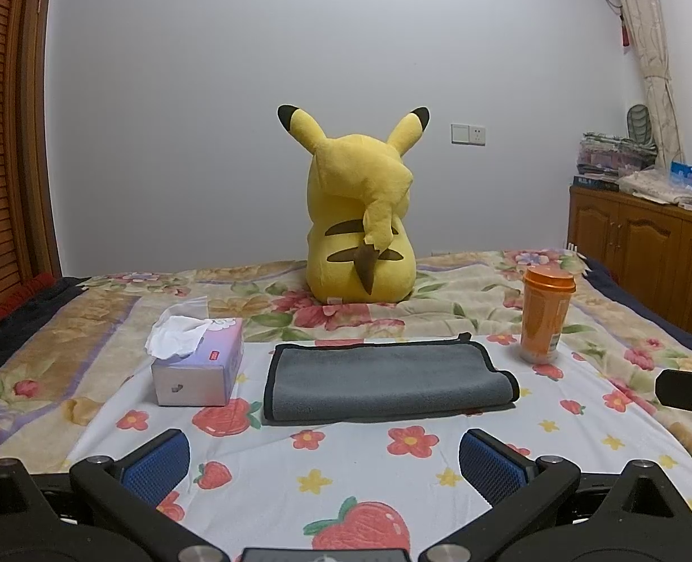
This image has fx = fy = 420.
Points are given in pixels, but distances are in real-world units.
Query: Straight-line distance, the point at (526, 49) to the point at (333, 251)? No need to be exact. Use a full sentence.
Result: The straight-line distance between the point at (526, 49) and the point at (333, 251) is 169 centimeters.
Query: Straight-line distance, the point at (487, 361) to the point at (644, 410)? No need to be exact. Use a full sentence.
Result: The straight-line distance between the point at (487, 361) and the point at (644, 410) is 25 centimeters.
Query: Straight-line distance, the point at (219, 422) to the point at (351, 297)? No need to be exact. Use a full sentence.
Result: The straight-line distance between the point at (219, 422) and the point at (351, 297) is 46 centimeters.
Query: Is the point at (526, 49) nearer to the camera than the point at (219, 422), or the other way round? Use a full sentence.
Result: Comparing the point at (219, 422) and the point at (526, 49), the smaller distance from the camera belongs to the point at (219, 422).
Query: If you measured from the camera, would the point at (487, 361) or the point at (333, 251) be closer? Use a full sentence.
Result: Of the point at (487, 361) and the point at (333, 251), the lower depth value goes to the point at (487, 361).
